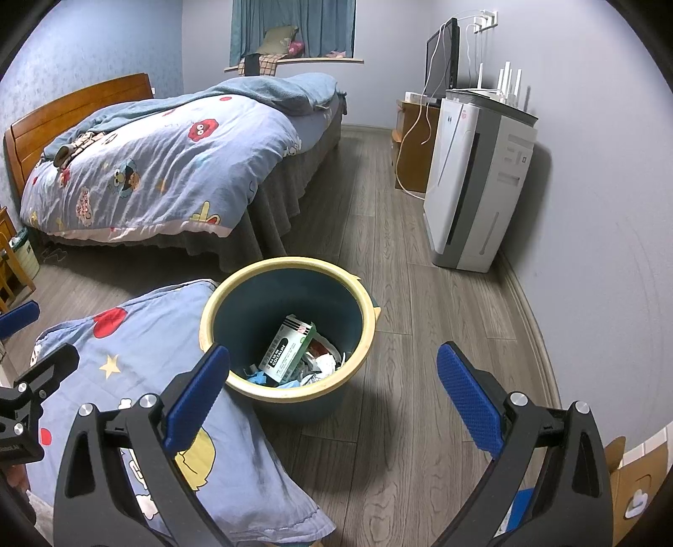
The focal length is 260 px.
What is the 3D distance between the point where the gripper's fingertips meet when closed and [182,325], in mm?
351

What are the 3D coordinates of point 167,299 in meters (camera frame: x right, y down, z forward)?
(-0.306, 0.044, 0.407)

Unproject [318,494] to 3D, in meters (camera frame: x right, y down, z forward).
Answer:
(-0.028, 0.423, 0.367)

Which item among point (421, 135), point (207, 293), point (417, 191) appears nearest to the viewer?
point (207, 293)

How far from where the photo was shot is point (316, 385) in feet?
0.949

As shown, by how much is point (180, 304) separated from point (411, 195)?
124.9 cm

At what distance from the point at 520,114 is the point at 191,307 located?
36.63 inches

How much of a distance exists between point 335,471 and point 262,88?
96.8 centimetres

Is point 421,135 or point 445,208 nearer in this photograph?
point 445,208

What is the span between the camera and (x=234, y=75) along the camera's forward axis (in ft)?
7.311

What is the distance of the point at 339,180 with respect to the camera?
56.23 inches

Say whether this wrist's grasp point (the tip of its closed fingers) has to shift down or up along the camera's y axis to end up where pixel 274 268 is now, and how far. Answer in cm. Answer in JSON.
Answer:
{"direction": "up", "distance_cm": 4.9}

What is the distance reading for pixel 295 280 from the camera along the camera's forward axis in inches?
18.66

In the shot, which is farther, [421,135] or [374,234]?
[421,135]

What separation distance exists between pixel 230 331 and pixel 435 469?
1.630 ft

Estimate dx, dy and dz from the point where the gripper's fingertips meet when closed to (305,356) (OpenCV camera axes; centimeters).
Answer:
(-5.5, 12.3, 36.2)

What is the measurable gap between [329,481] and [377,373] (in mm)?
278

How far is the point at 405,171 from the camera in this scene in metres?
1.284

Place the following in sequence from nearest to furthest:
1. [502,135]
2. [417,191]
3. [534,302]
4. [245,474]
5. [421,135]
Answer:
[245,474], [502,135], [534,302], [421,135], [417,191]

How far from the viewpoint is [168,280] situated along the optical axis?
0.777 metres

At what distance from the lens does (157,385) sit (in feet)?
0.952

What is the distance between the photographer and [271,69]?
2.172m

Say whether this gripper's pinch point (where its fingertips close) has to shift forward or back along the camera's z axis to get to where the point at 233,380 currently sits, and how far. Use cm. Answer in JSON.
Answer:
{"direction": "forward", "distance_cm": 15.6}

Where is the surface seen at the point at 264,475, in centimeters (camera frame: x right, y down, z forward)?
(-8.5, 24.7, 24.2)

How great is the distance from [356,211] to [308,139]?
44.6 centimetres

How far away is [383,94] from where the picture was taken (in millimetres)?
2285

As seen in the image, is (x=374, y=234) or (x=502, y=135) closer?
(x=502, y=135)
